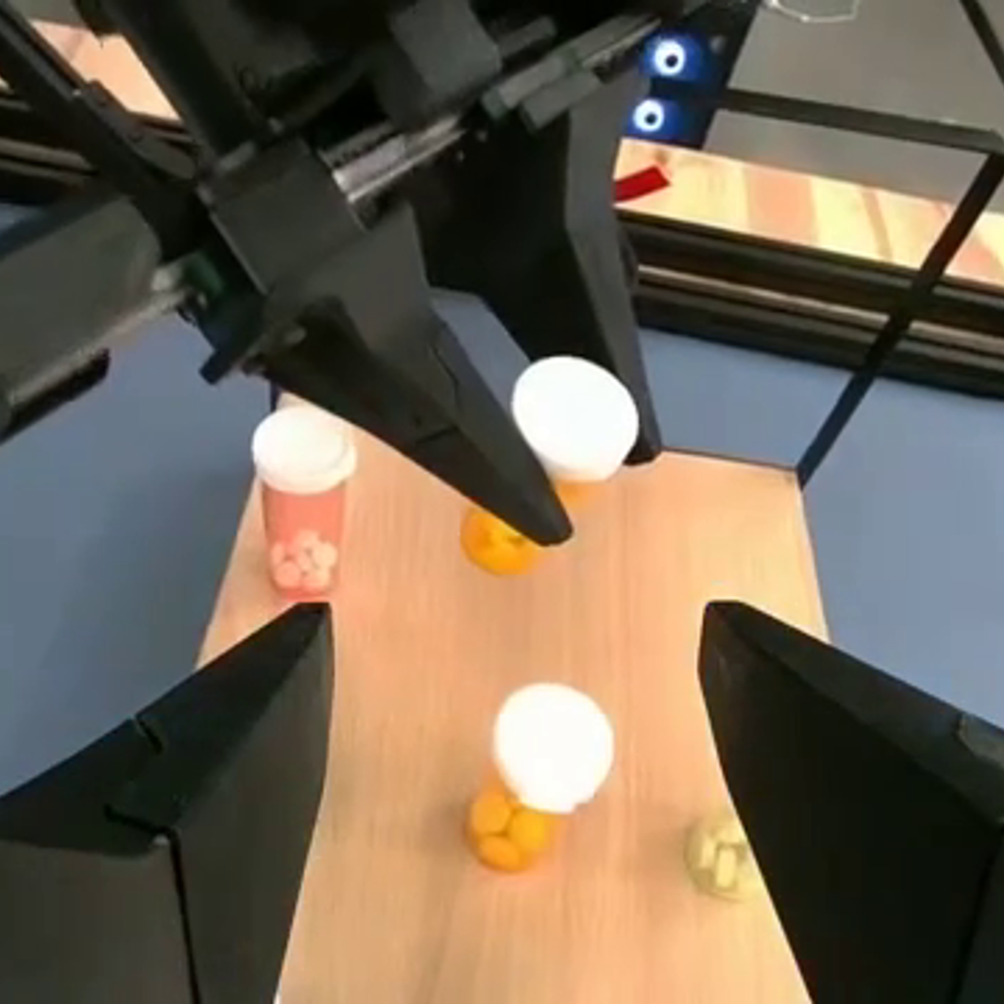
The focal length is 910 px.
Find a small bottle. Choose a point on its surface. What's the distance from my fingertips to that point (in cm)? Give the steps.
Where the fingertips would meet: pixel (541, 650), depth ≈ 10.9 cm
Small bottle: pixel (550, 734), depth ≈ 19.7 cm
Ahead = object depth - fingertip depth = 19.7 - 10.9 = 8.8 cm
Right of the fingertips ≈ 1.1 cm
Down from the fingertips ≈ 3.3 cm
Straight-line distance = √(ahead² + right² + down²) = √(8.8² + 1.1² + 3.3²) = 9.5 cm
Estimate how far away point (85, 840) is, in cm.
5.6
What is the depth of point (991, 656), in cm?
35.1
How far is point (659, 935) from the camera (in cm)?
23.0
